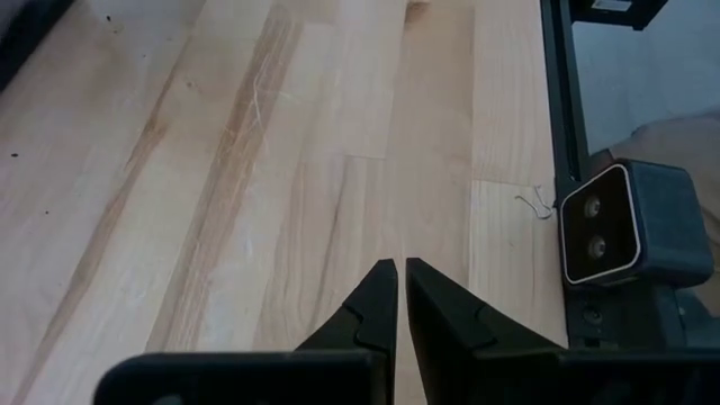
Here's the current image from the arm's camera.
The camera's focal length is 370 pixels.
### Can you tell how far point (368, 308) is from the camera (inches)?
That's 2.9 inches.

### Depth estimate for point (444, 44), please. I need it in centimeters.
I'd estimate 23.7 centimeters.

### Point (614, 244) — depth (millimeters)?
It's about 135 millimeters away.

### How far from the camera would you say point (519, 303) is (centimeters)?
Around 16.8 centimeters.

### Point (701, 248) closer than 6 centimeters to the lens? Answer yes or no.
No.

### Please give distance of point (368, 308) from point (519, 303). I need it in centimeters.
About 12.1 centimeters.

